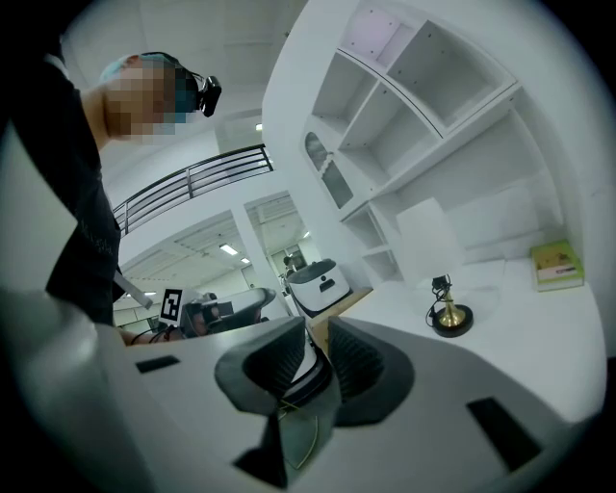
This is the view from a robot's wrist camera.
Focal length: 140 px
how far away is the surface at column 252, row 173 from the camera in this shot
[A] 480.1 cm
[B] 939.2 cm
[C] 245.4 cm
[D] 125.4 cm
[C] 245.4 cm

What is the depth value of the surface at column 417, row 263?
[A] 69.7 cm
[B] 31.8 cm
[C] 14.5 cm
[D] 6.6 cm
[B] 31.8 cm

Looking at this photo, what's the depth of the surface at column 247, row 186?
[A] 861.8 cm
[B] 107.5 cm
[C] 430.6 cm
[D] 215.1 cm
[D] 215.1 cm

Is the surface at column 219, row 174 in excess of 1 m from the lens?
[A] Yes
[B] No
[A] Yes

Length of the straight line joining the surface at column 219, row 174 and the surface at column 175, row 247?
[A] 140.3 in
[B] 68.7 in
[B] 68.7 in

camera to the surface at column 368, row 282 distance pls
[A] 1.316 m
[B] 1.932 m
[A] 1.316 m

